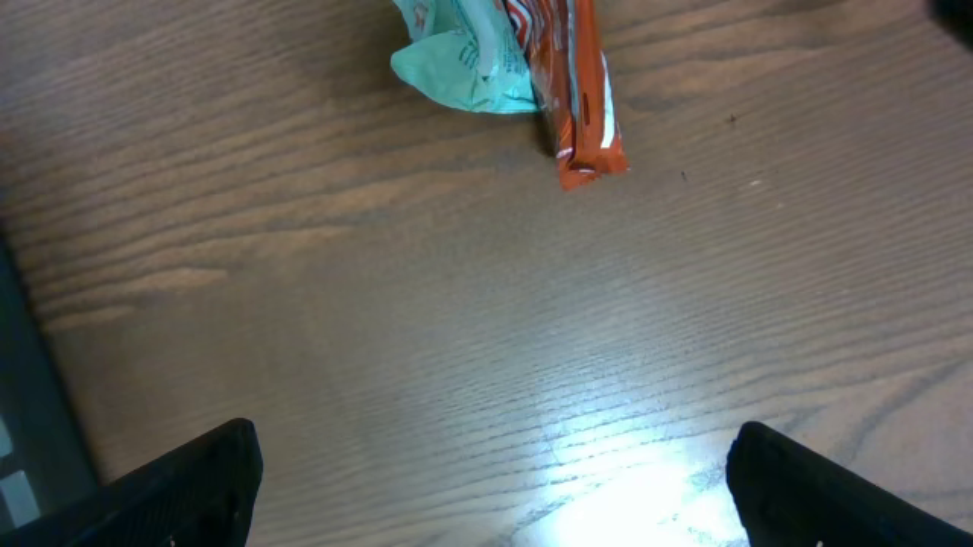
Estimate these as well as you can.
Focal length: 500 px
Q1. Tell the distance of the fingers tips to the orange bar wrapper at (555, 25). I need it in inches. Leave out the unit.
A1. 8.3

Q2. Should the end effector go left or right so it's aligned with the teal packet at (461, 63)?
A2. left

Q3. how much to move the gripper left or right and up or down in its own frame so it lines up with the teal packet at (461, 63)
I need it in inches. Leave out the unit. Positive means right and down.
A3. [-0.5, -2.4]

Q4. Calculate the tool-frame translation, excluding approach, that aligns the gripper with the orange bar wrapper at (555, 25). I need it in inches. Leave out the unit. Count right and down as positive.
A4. [1.3, -3.0]

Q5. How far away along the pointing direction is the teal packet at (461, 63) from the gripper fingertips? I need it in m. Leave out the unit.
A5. 0.173

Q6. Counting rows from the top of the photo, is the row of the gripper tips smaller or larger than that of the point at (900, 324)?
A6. larger

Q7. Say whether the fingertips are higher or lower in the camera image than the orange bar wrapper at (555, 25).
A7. lower

